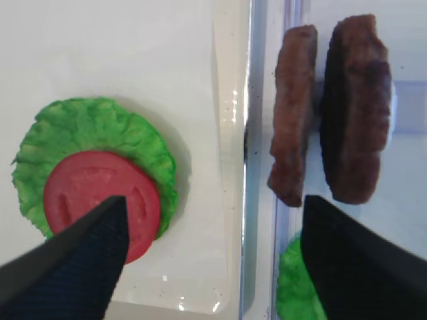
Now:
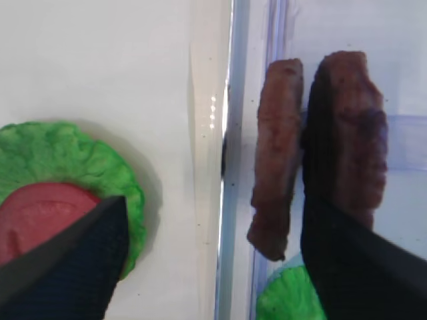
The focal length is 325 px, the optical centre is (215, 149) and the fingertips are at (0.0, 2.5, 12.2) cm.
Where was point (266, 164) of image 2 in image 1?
[283, 116]
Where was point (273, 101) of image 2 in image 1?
[289, 61]
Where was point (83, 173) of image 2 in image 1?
[121, 143]
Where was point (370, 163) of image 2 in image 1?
[375, 108]
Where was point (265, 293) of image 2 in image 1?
[287, 252]
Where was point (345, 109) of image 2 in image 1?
[353, 62]
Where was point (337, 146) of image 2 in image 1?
[346, 97]
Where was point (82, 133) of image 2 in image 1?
[119, 107]
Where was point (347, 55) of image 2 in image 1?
[358, 18]
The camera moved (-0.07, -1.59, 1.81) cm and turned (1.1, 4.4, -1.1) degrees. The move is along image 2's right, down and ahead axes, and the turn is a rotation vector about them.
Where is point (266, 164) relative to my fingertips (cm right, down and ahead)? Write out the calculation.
In image 1: (283, 116)
Lens distortion: small
Without the rotation = (283, 116) rotated by (-1.1, -4.4, 1.1) degrees = (258, 124)
Shift in y = 124 - 164 = -40 px
Pixels from centre = 124 - 149 = -25 px
Depth = (focal length × move down - pixels from centre × move ahead) / shift = (325 × (-1.59) - (-25) × 1.81) / (-40) = (-516.75 - (-45.25)) / (-40) = -471.5 / (-40) = 11.8 cm
Right of the camera = (x - centre x) × depth / focal length = (266 - 215) × 11.8 / 325 = 1.9 cm
Down from the camera = (y - centre y) × depth / focal length = (164 - 149) × 11.8 / 325 = 0.5 cm
Offset = (right, down, depth) - fingertips = (1.9, 0.5, 11.8) - (0.0, 2.5, 12.2) = (1.9, -2.0, -0.4) cm
Between the fingers? no
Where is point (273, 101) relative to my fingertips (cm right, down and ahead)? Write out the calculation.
In image 1: (289, 61)
Lens distortion: small
Without the rotation = (289, 61) rotated by (-1.1, -4.4, 1.1) degrees = (264, 70)
Shift in y = 70 - 101 = -31 px
Pixels from centre = 70 - 149 = -79 px
Depth = (focal length × move down - pixels from centre × move ahead) / shift = (325 × (-1.59) - (-79) × 1.81) / (-31) = (-516.75 - (-142.99)) / (-31) = -373.76 / (-31) = 12.1 cm
Right of the camera = (x - centre x) × depth / focal length = (273 - 215) × 12.1 / 325 = 2.2 cm
Down from the camera = (y - centre y) × depth / focal length = (101 - 149) × 12.1 / 325 = -1.8 cm
Offset = (right, down, depth) - fingertips = (2.2, -1.8, 12.1) - (0.0, 2.5, 12.2) = (2.2, -4.3, -0.1) cm
Between the fingers? no
